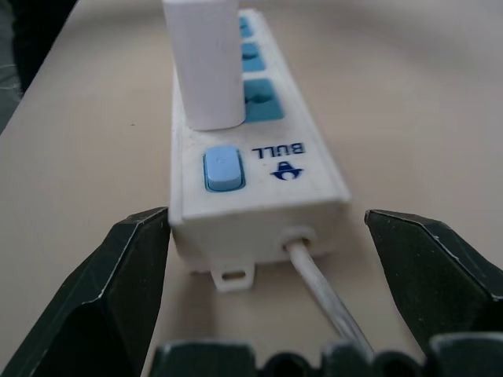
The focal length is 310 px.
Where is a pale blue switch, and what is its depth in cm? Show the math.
Position in the image: (224, 176)
Opposite edges: (204, 171), (241, 166)
Apparent size = √((241 − 204)² + (171 − 166)²) = 37 px
True size ≈ 1.1 cm
Distance = focal length × true size / apparent size = 310 × 1.1 / 37 = 9.2 cm
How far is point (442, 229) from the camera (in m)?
0.073
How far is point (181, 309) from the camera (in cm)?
10.6
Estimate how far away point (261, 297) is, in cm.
10.7
